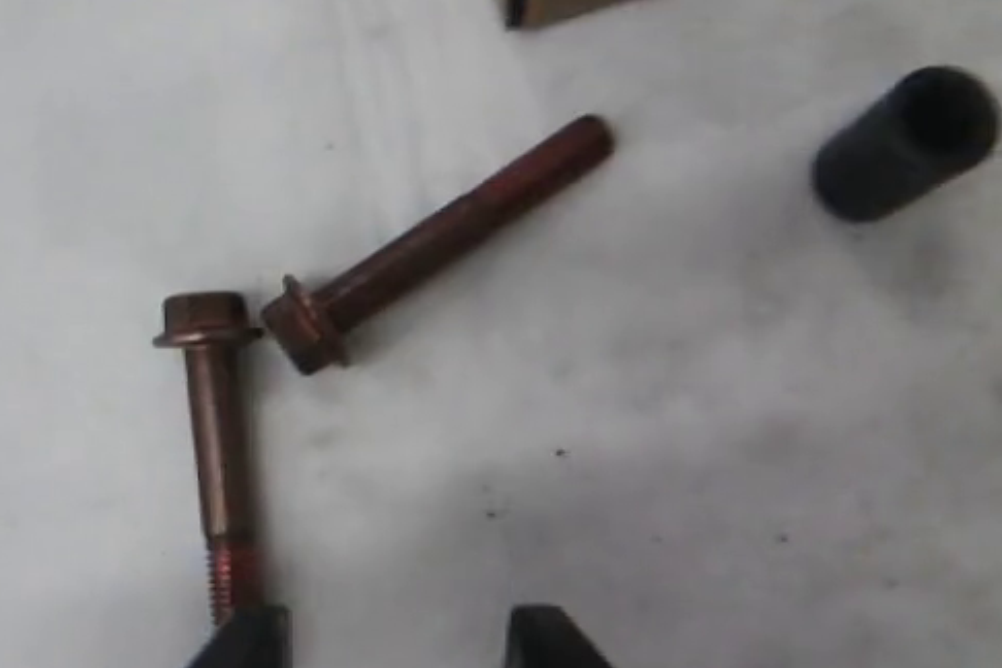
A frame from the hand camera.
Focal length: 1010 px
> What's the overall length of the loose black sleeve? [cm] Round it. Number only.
3
